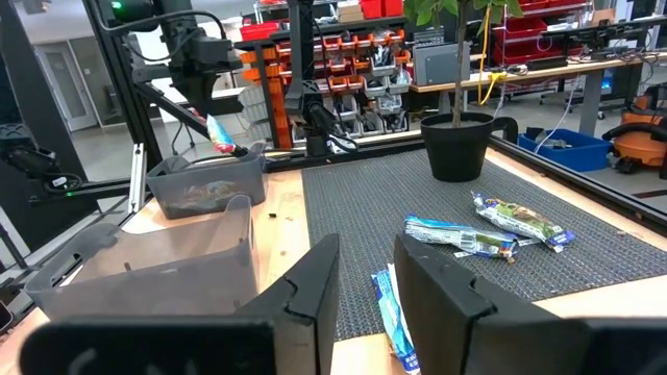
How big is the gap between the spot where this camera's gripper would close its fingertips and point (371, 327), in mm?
230

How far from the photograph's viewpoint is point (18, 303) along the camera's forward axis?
39.5cm

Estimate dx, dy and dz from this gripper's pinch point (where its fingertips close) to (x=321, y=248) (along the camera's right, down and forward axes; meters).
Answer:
(-0.015, -0.002, -0.017)

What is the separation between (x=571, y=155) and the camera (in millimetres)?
2833

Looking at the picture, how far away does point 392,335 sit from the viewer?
28.6 cm

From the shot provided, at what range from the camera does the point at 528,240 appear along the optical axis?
1.314ft

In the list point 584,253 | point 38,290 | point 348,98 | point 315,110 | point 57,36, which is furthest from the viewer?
point 57,36

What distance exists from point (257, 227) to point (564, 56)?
10.925ft

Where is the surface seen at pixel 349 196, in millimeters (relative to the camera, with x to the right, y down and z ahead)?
(23, 13, 594)

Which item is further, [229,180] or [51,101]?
[51,101]

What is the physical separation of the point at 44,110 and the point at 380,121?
2895 mm

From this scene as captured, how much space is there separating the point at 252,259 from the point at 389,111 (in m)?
2.307

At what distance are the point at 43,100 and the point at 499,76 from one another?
3.786 meters

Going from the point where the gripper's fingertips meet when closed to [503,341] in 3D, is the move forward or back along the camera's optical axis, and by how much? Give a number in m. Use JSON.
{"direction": "back", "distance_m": 0.059}

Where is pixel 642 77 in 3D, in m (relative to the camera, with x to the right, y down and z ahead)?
(3.033, -1.103, 3.327)

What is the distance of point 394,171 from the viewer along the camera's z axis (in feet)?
2.229

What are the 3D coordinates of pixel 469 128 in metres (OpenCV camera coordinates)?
(0.213, -0.096, 0.540)

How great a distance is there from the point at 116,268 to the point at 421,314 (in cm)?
45.2

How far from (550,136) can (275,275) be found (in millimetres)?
3470

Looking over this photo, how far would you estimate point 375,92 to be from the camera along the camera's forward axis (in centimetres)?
238.8

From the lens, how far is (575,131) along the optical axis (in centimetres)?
301.3

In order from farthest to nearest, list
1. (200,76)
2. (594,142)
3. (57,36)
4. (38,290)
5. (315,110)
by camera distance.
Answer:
(57,36) → (594,142) → (315,110) → (200,76) → (38,290)

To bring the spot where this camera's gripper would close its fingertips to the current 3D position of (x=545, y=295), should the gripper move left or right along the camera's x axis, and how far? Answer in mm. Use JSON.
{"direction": "right", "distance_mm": 187}

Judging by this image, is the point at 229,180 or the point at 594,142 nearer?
the point at 229,180

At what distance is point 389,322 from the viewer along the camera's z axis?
30.2 centimetres

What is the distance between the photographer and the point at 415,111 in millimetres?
2637
